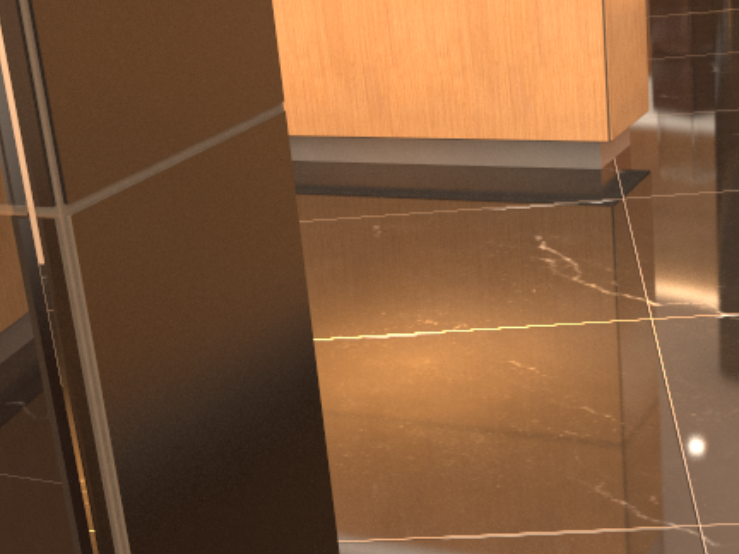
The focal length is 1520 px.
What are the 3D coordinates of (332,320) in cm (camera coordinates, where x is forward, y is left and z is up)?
(373, 9, -11)

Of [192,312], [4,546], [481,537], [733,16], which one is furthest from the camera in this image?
[733,16]

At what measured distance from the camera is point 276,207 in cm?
167

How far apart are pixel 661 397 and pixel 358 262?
125 cm

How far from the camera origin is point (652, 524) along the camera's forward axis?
8.54 feet

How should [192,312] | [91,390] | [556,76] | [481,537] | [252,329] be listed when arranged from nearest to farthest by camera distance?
1. [91,390]
2. [192,312]
3. [252,329]
4. [481,537]
5. [556,76]

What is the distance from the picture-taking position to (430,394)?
10.6ft

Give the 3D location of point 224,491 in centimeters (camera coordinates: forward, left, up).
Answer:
(161, 15, -23)

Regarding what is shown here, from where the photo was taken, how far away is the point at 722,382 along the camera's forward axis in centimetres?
314

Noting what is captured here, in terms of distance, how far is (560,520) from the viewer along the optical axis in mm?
2646

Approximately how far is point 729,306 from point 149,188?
235 centimetres

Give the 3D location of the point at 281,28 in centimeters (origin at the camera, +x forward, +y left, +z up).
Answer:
(508, 29, 83)

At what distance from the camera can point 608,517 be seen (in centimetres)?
264

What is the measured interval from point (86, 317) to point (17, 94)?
21 centimetres

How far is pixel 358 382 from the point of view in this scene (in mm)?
3338

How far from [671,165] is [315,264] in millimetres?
1279

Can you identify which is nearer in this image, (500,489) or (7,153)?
(7,153)

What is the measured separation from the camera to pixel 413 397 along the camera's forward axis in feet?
10.6

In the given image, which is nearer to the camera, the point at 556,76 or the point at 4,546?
the point at 4,546

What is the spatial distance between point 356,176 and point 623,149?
2.88 ft

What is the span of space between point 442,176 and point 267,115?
326cm

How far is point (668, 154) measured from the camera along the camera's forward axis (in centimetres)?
487

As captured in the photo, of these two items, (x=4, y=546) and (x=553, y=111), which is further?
(x=553, y=111)
